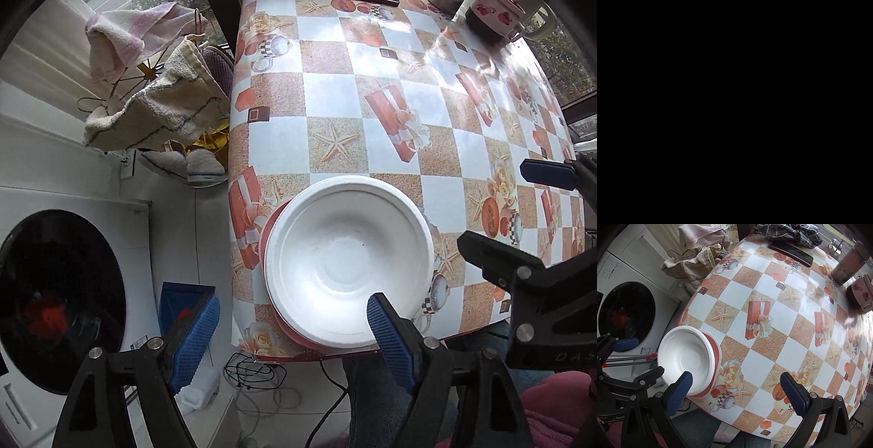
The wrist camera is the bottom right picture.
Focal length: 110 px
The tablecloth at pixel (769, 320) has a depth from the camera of 21.6 cm.
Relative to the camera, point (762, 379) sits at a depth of 20.6 cm.
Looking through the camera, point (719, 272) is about 23.3 cm away.
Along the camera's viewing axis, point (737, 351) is 21.8 cm out.
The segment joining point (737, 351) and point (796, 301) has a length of 18.0 cm.
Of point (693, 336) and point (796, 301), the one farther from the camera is point (796, 301).
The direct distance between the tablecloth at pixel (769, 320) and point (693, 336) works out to 15.6 cm.
